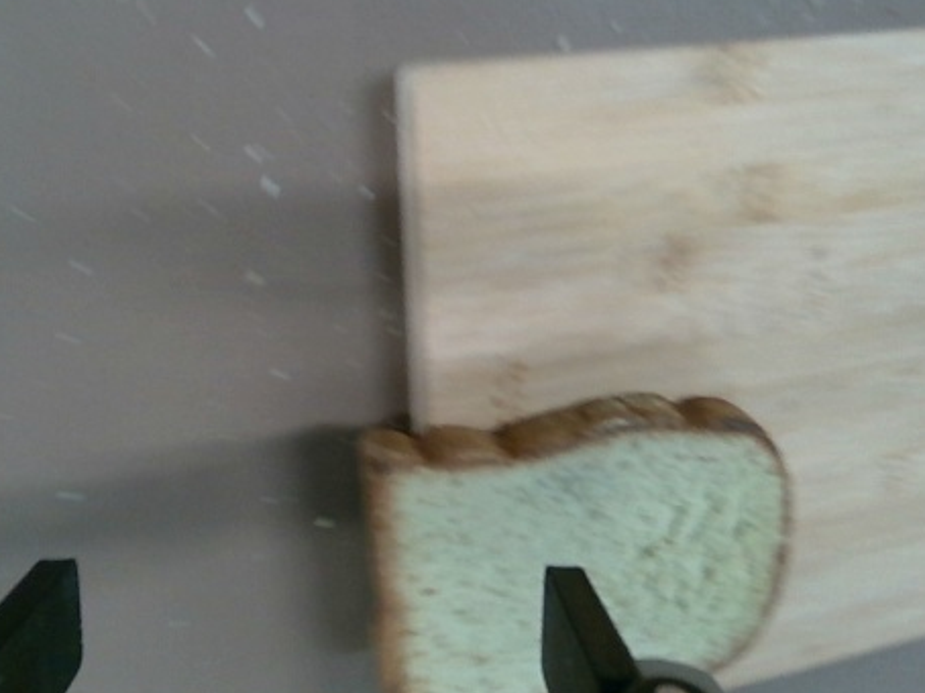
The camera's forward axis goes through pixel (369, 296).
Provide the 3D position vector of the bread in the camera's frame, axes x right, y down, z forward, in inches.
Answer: [3.4, 2.4, 9.6]
